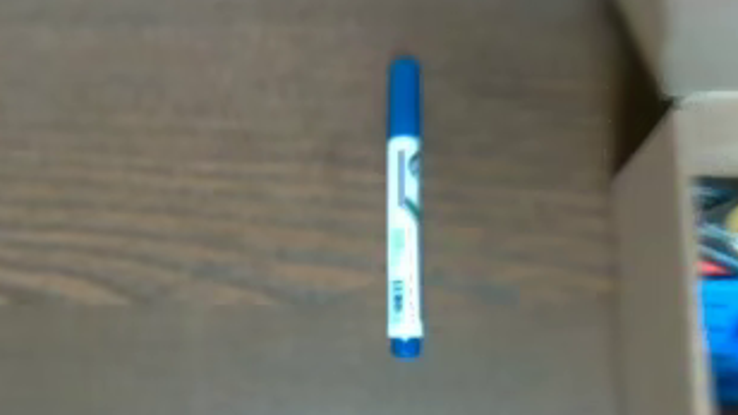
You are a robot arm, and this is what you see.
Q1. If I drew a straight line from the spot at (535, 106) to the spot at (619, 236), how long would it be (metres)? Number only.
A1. 0.074

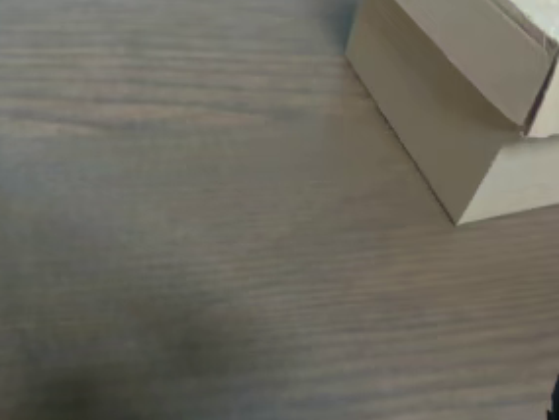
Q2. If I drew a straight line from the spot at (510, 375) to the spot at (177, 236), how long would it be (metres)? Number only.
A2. 0.146

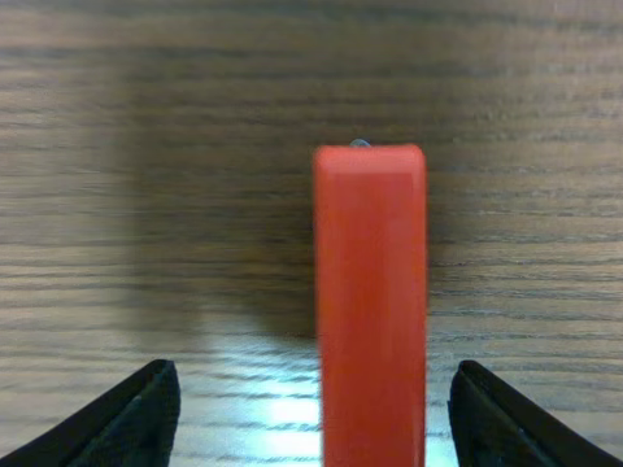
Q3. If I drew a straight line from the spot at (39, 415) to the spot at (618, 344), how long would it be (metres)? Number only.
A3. 0.169

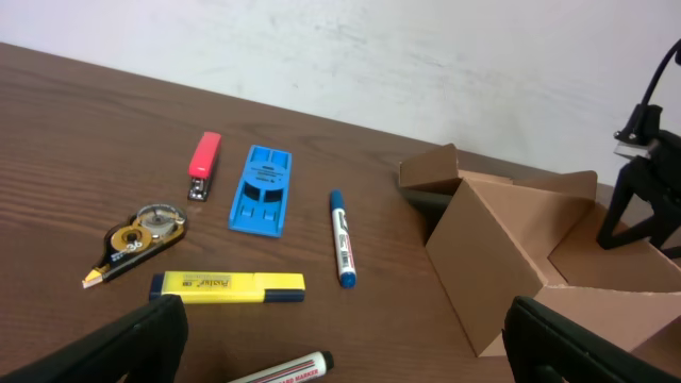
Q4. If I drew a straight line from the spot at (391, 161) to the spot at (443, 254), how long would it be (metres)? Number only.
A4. 0.230

